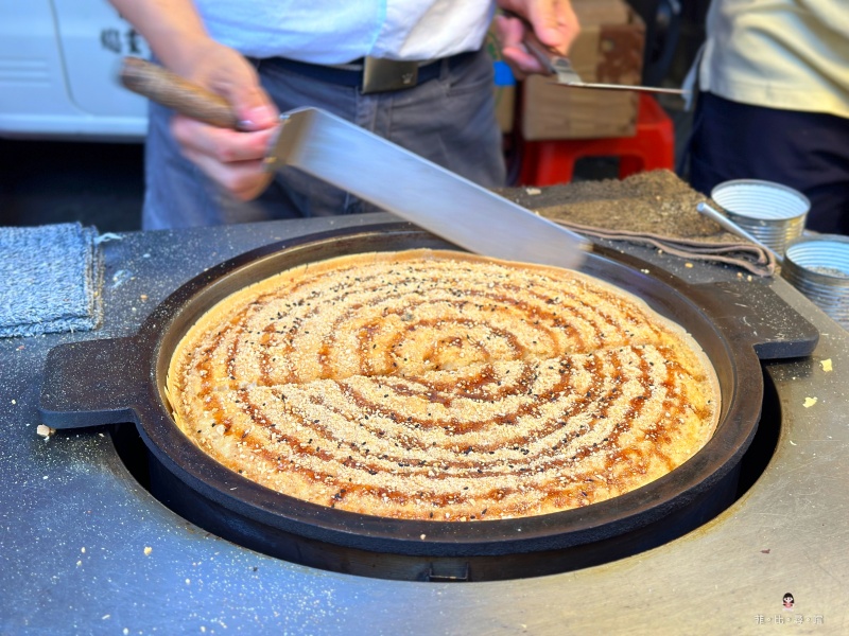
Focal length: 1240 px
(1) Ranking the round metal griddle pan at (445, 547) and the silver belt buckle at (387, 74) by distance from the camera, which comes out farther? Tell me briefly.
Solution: The silver belt buckle is further.
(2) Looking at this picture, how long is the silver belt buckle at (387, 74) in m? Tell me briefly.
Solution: Somewhere around 0.053 m.
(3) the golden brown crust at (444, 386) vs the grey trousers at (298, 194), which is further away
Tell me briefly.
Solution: The grey trousers, it's more distant.
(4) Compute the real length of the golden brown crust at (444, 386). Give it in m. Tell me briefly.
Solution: About 0.425 m, I think.
